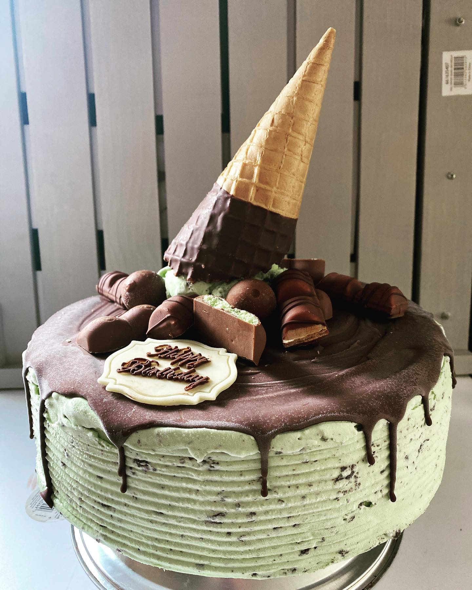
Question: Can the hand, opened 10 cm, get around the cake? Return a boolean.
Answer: false

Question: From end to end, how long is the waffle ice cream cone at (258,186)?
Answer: around 14.7 cm

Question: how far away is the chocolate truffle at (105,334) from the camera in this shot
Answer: around 38.3 cm

